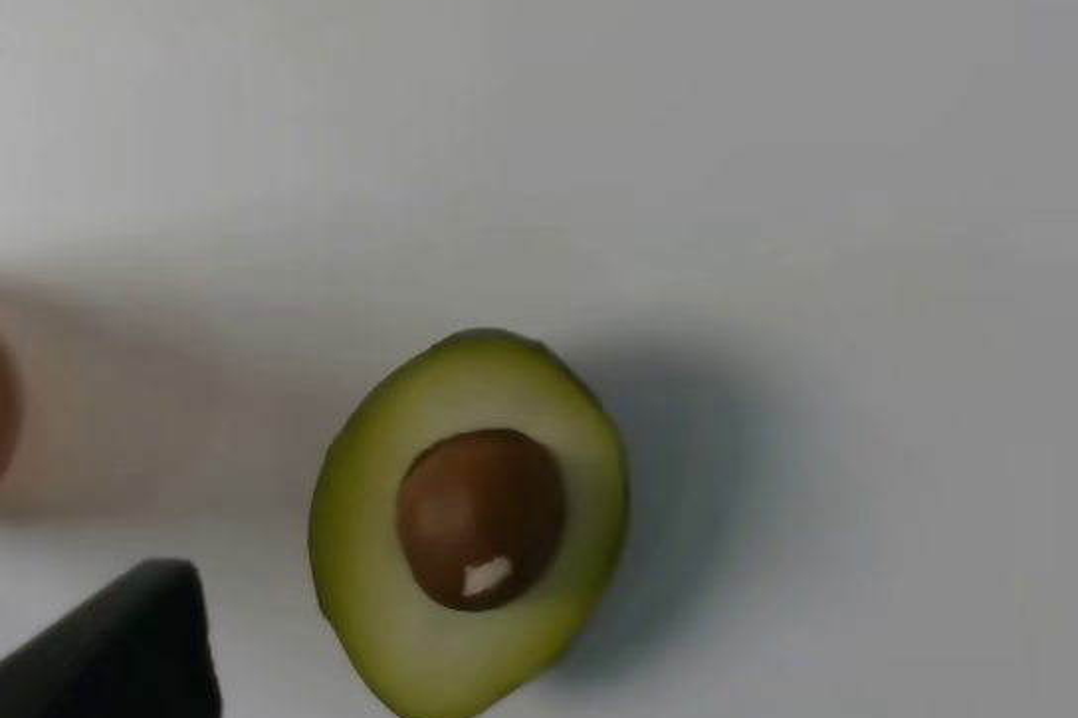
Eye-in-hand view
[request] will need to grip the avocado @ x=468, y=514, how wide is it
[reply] 7 cm
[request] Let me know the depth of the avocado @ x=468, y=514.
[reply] 24 cm
